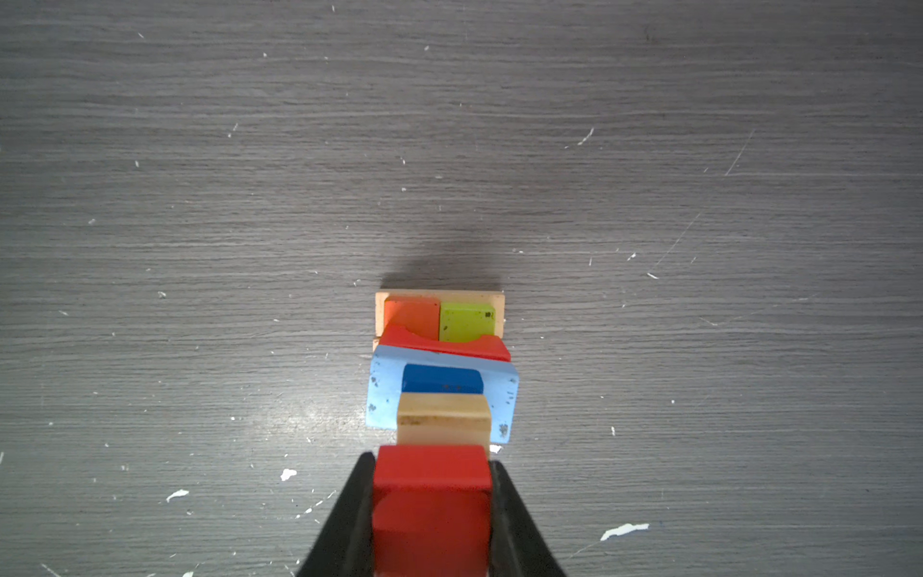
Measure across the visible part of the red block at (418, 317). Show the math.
Real size ≈ 2.9 cm
Opposite edges: (383, 315), (439, 319)
Size in the image = sqrt((439 - 383)^2 + (319 - 315)^2) = 56 px
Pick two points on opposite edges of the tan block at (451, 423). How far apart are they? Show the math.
Real size ≈ 2.6 cm
Opposite edges: (397, 420), (491, 426)
Size in the image = sqrt((491 - 397)^2 + (426 - 420)^2) = 94 px
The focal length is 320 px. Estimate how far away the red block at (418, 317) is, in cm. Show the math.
Distance = focal length * real size / size in the image = 320 * 2.9 / 56 = 16.6 cm
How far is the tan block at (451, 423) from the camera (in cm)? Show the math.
Distance = focal length * real size / size in the image = 320 * 2.6 / 94 = 8.9 cm
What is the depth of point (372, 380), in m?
0.133
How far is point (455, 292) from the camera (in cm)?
19.5
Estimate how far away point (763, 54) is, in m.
0.177
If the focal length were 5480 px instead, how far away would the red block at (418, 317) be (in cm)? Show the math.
Distance = focal length * real size / size in the image = 5480 * 2.9 / 56 = 283.8 cm
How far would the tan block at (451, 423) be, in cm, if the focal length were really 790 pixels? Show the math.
Distance = focal length * real size / size in the image = 790 * 2.6 / 94 = 21.9 cm
